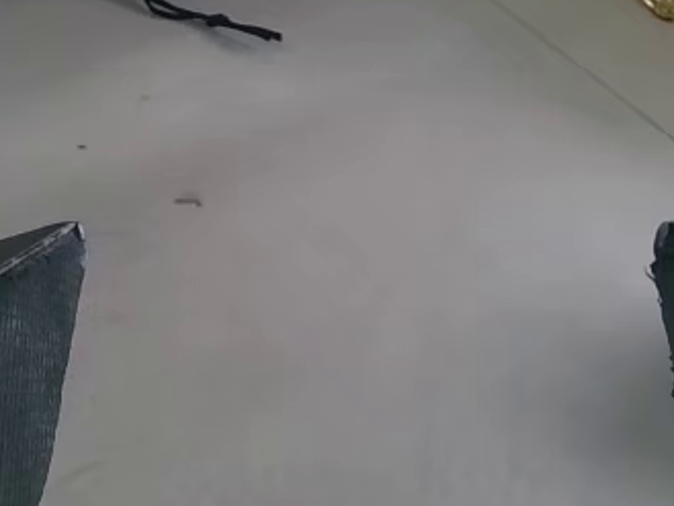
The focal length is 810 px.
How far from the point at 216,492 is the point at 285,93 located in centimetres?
15.2

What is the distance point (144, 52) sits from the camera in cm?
28.2

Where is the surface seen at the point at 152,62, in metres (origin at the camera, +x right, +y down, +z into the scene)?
(-0.066, -0.068, 0.279)

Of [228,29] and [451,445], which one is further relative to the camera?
[228,29]

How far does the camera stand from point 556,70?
14.07 inches

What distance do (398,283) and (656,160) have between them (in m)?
0.148

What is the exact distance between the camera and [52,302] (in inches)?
3.49

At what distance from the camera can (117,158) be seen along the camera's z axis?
247 millimetres

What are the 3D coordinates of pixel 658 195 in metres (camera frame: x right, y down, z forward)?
(0.123, -0.022, 0.318)

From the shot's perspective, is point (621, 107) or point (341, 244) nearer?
point (341, 244)

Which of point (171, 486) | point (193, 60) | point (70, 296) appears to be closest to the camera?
point (70, 296)

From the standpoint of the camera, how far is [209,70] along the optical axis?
286 mm

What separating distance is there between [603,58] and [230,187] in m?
0.210

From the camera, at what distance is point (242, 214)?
248mm

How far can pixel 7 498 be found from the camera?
3.00 inches

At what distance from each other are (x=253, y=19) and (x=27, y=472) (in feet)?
0.851

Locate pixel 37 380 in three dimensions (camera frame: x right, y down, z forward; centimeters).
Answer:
(-3.1, 1.3, 8.5)

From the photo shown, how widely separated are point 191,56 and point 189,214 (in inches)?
3.01

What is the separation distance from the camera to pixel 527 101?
0.335 metres

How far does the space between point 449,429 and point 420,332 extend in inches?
1.20

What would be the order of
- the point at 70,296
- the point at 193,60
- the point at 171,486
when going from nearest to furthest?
the point at 70,296 < the point at 171,486 < the point at 193,60

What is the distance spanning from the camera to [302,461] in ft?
0.660

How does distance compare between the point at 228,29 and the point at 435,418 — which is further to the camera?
the point at 228,29
